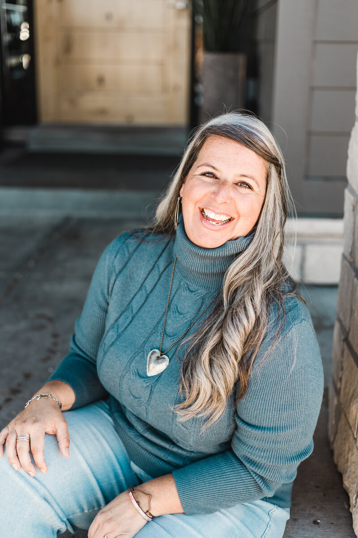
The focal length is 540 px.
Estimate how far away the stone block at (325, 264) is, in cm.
302.9
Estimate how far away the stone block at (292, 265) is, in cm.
302.9
